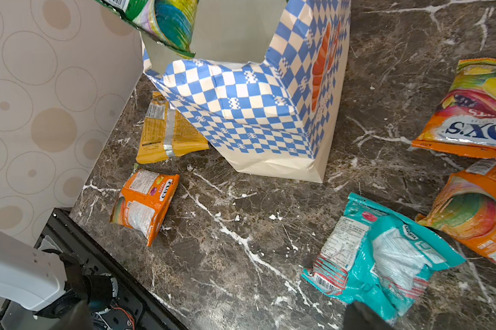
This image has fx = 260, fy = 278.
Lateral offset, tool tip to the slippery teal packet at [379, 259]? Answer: Right 192 millimetres
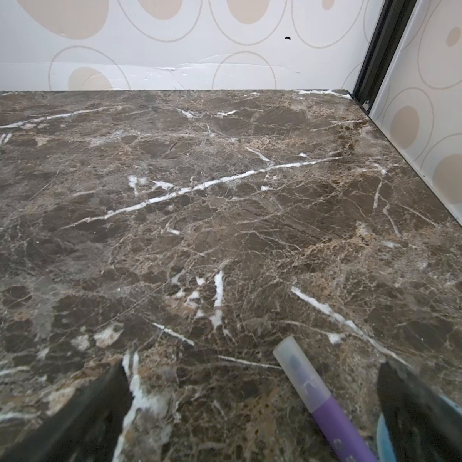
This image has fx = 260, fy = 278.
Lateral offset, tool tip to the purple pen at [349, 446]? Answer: Right 46 millimetres
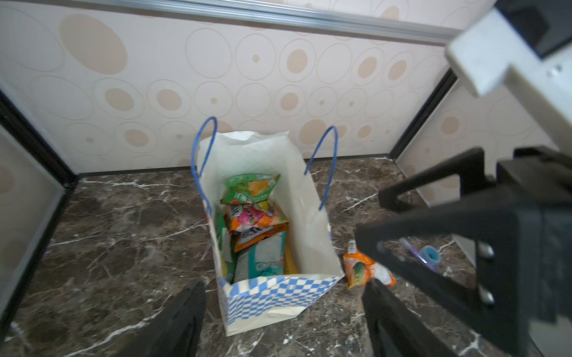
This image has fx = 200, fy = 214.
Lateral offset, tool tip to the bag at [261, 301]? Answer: Left 31 millimetres
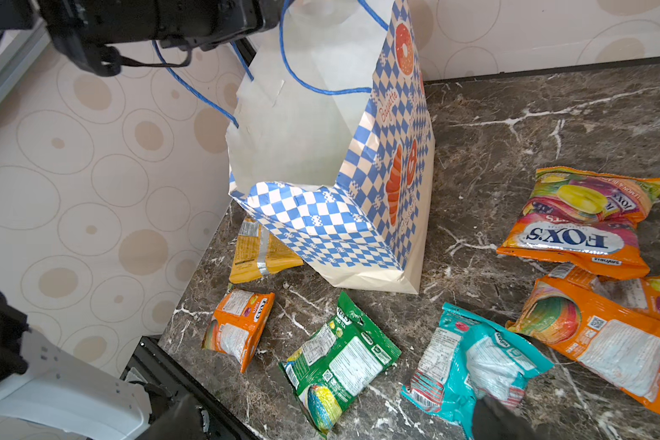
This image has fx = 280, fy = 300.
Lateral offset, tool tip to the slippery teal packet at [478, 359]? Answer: Right 166 millimetres
